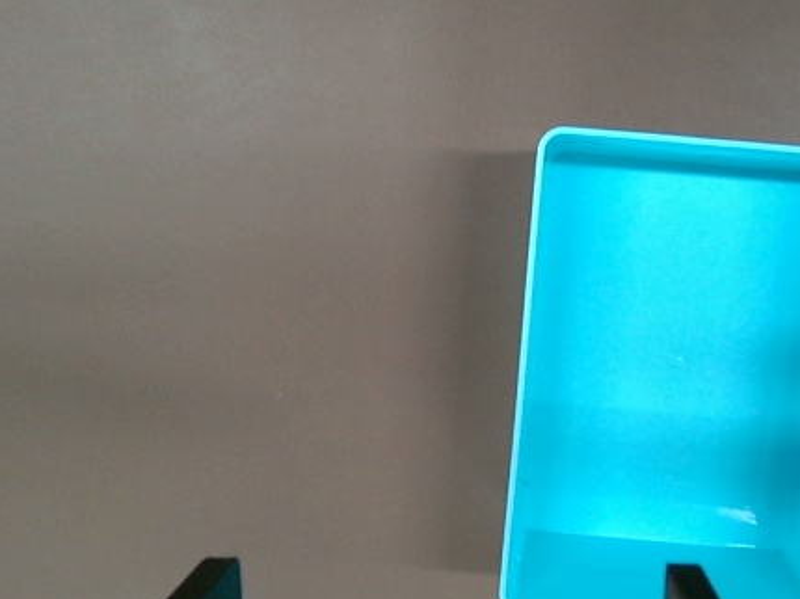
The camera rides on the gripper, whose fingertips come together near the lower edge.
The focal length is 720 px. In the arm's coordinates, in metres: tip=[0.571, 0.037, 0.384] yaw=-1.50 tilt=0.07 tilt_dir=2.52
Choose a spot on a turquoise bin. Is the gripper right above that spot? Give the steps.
Turquoise bin: at (728, 287)
Spot straight below the gripper: (510, 305)
Error right in the image ≈ 0.162 m
Error up in the image ≈ 0.013 m
Image right, in the arm's axes = (cos(yaw), sin(yaw)) = (cos(-1.50), sin(-1.50)) = (0.071, -0.997)
Image up, in the arm's axes = (-sin(yaw), cos(yaw)) = (0.997, 0.071)
Move = error right × image right + error up × image up = 0.162 × (0.071, -0.997) + 0.013 × (0.997, 0.071) = (0.024, -0.161) m
New position = tip + move = (0.571, 0.037) + (0.024, -0.161) = (0.595, -0.124) m
Distance to move = √(0.024² + (-0.161)²) = 0.163 m
Lined up (within 0.02 m)? 0.163 ≥ 0.02, so no
